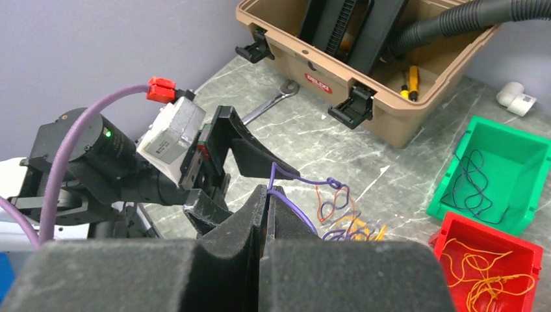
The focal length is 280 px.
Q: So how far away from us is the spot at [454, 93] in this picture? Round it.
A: ~0.59 m
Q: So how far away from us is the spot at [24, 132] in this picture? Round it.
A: ~0.58 m
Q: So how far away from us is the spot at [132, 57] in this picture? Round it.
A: ~0.64 m
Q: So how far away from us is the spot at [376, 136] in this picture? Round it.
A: ~0.59 m
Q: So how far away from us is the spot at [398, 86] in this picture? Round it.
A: ~0.62 m
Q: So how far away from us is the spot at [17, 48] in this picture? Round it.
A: ~0.50 m
